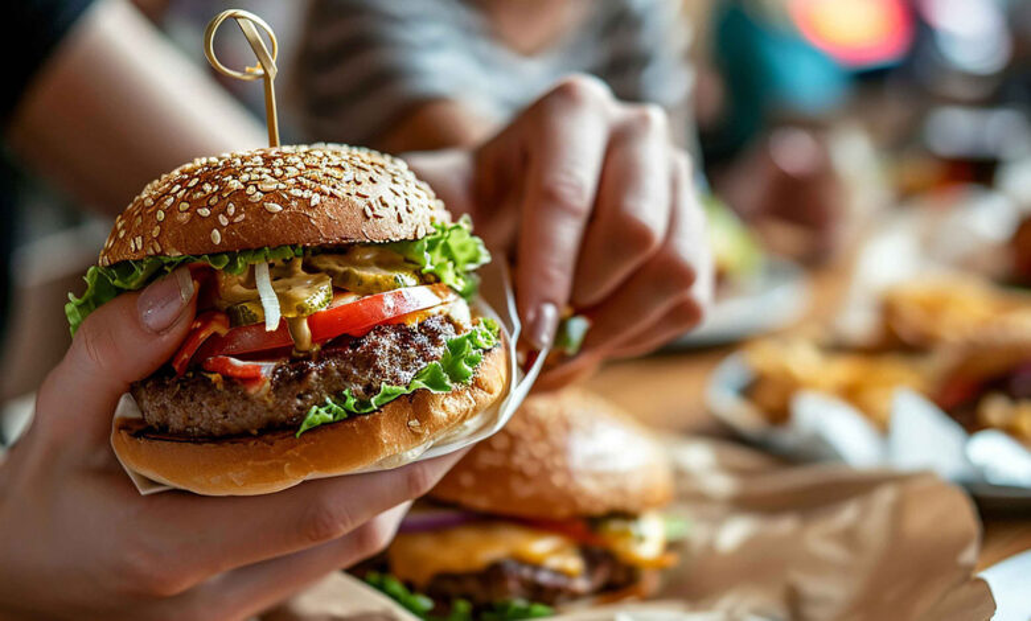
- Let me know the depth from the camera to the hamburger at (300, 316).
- 38.6 centimeters.
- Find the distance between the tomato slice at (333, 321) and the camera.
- 39.2 centimeters.
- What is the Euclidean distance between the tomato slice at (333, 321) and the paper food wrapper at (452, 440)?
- 5.4 centimeters.
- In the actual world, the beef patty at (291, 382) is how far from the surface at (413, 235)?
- 5.9 centimeters.
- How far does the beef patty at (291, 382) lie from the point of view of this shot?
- 38.7 centimeters.
